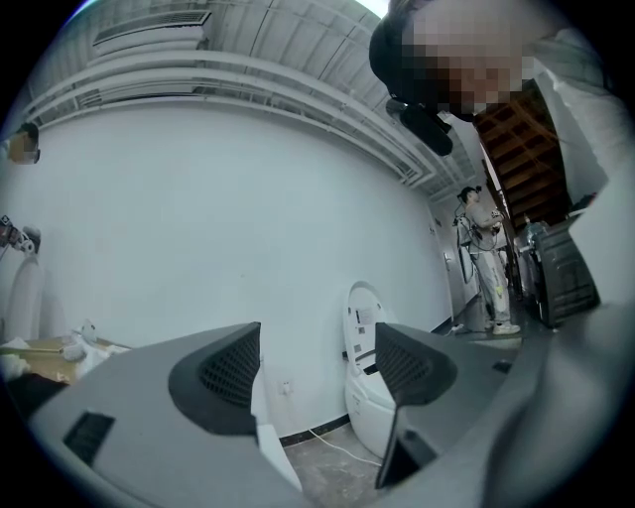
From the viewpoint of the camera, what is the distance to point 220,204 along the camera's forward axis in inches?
29.21

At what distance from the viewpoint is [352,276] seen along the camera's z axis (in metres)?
1.024

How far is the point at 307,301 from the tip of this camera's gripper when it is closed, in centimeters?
74.5

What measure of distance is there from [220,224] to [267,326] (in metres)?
0.588

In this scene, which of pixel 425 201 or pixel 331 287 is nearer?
pixel 331 287

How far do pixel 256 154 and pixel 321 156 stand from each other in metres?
0.634

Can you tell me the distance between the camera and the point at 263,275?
2.459 feet

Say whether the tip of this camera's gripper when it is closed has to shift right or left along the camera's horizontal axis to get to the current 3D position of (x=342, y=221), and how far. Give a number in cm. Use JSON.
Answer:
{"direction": "right", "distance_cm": 17.4}

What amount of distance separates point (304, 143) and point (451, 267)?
3026 mm

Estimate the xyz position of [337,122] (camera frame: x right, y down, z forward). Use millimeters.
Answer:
(200, -1415, 1313)

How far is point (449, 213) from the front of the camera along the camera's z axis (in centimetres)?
328.1

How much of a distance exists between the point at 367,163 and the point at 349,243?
1.302 meters

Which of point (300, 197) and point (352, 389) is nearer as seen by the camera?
point (352, 389)

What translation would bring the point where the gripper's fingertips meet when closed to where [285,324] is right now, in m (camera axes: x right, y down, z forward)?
(-0.184, 0.319, 0.612)

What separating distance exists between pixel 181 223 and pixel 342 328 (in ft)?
3.594

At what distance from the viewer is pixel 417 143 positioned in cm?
154.9

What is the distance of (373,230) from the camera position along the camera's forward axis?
129.6cm

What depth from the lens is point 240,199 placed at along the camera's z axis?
80.8 centimetres

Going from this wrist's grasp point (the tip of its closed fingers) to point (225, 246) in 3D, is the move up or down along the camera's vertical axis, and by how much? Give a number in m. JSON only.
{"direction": "up", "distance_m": 0.087}

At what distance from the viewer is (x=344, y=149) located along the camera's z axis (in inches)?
61.40

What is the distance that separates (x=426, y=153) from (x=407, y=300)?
6.783 ft

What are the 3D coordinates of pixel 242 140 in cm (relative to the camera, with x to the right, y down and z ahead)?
(-60.2, -88.7, 93.8)

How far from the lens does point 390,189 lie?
176.8cm

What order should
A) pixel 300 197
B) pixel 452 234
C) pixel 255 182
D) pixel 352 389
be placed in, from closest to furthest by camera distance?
pixel 352 389
pixel 255 182
pixel 300 197
pixel 452 234

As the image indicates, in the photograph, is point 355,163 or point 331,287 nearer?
point 331,287

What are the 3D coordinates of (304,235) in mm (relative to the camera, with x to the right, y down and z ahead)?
(-96, -110, 938)

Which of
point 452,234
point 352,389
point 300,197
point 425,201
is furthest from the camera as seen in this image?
point 452,234
